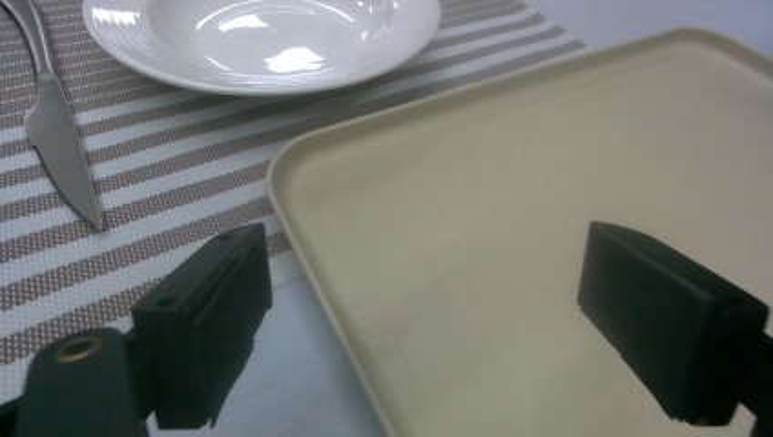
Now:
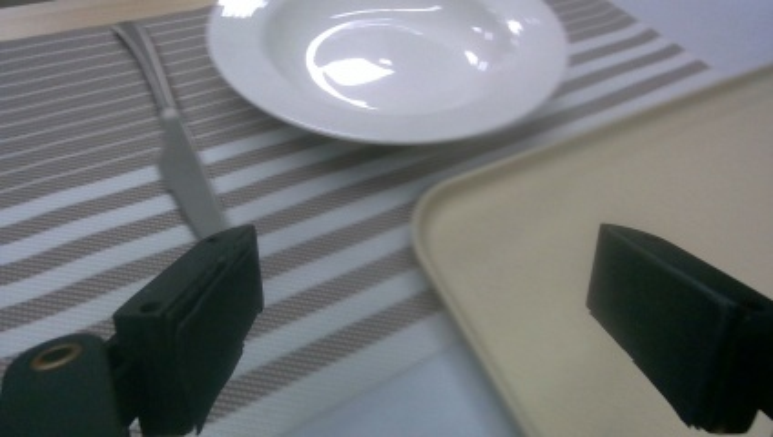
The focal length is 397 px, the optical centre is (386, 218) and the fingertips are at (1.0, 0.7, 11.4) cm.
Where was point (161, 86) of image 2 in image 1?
[44, 53]
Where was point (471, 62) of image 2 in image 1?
[355, 33]
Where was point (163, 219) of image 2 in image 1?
[22, 172]
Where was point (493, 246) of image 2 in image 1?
[350, 194]
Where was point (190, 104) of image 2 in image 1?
[73, 72]
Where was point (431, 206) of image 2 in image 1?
[288, 161]
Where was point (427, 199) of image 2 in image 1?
[282, 154]
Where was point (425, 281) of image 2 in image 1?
[279, 225]
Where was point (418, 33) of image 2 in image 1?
[310, 13]
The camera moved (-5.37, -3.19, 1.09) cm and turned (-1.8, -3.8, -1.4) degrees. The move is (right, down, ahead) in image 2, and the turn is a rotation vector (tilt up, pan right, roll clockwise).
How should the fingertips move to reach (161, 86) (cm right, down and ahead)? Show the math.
Match in image 1: (44, 53)
Lens distortion: small
Corrected for the turn = (44, 53) rotated by (1.8, 3.8, 1.4) degrees = (87, 40)
Shift in x = 87 - 161 = -74 px
Pixels from centre = 87 - 386 = -299 px
Depth = (focal length × move right - pixels from centre × move ahead) / shift = (397 × (-5.37) - (-299) × 1.09) / (-74) = (-2131.89 - (-325.91)) / (-74) = -1805.98 / (-74) = 24.4 cm
Right of the camera ≈ -14.0 cm
Down from the camera ≈ -8.2 cm
From the fingertips = (right, down, depth) - fingertips = (-14.0, -8.2, 24.4) - (1.0, 0.7, 11.4) = (-15.0, -8.9, 13.0) cm
Between the fingers? no
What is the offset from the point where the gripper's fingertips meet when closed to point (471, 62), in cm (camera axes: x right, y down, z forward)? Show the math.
Match in image 1: (355, 33)
Lens distortion: small
Corrected for the turn = (355, 33) rotated by (1.8, 3.8, 1.4) degrees = (386, 18)
Shift in x = 386 - 471 = -85 px
Pixels from centre = 386 - 386 = 0 px
Depth = (focal length × move right - pixels from centre × move ahead) / shift = (397 × (-5.37) - 0 × 1.09) / (-85) = (-2131.89 - 0) / (-85) = -2131.89 / (-85) = 25.1 cm
Right of the camera = (x - centre x) × depth / focal length = (471 - 386) × 25.1 / 397 = 5.4 cm
Down from the camera = (y - centre y) × depth / focal length = (62 - 218) × 25.1 / 397 = -9.9 cm
From the fingertips = (right, down, depth) - fingertips = (5.4, -9.9, 25.1) - (1.0, 0.7, 11.4) = (4.4, -10.6, 13.7) cm
Between the fingers? no
